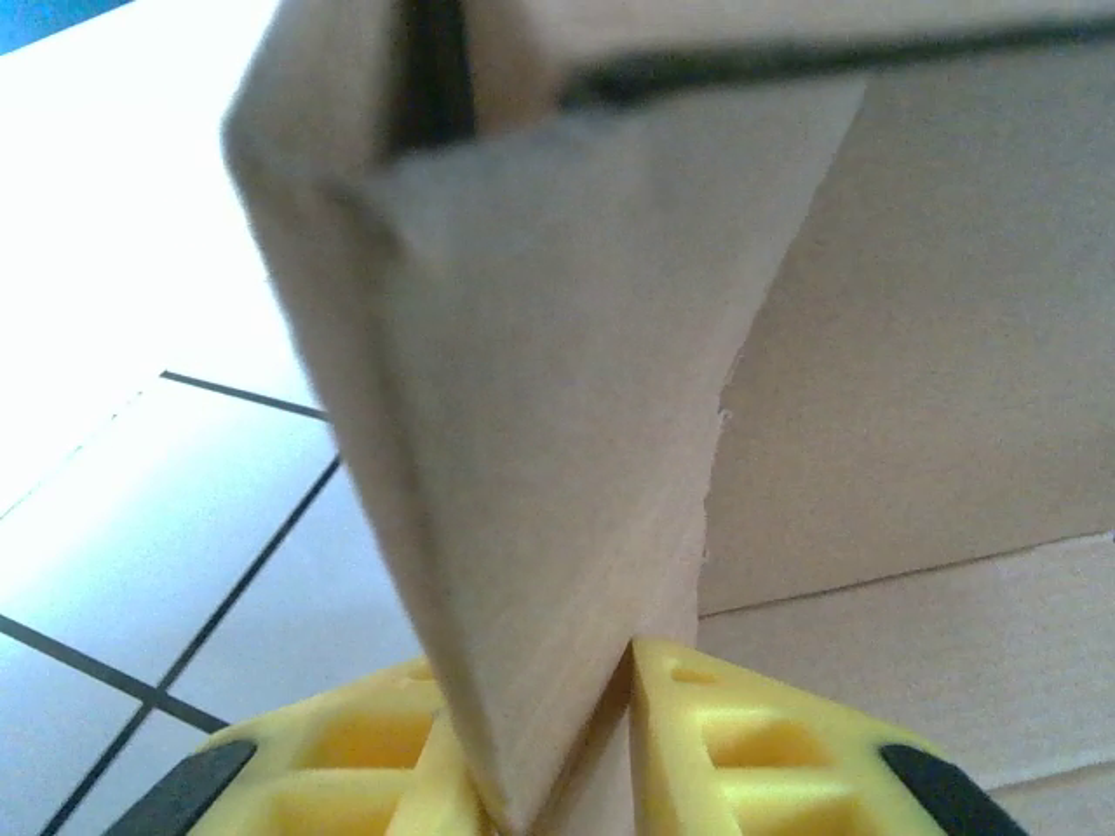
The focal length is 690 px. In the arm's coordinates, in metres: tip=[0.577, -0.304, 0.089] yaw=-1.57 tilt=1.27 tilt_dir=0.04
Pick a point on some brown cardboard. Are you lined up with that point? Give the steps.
Brown cardboard: at (985, 653)
Going straight down, the gripper lands at: (607, 829)
Gap right in the image: about 0.088 m
Gap up in the image: about 0.032 m
Image right, in the arm's axes = (cos(yaw), sin(yaw)) = (cos(-1.57), sin(-1.57)) = (0.001, -1.000)
Image up, in the arm's axes = (-sin(yaw), cos(yaw)) = (1.000, 0.001)
Move = gap right * image right + gap up * image up = 0.088 * (0.001, -1.000) + 0.032 * (1.000, 0.001) = (0.032, -0.088) m
Target = tip + move = (0.577, -0.304) + (0.032, -0.088) = (0.609, -0.392) m
Length of the move = sqrt(0.032^2 + (-0.088)^2) = 0.094 m
Lined up (within 0.02 m)? 0.094 >= 0.02, so no
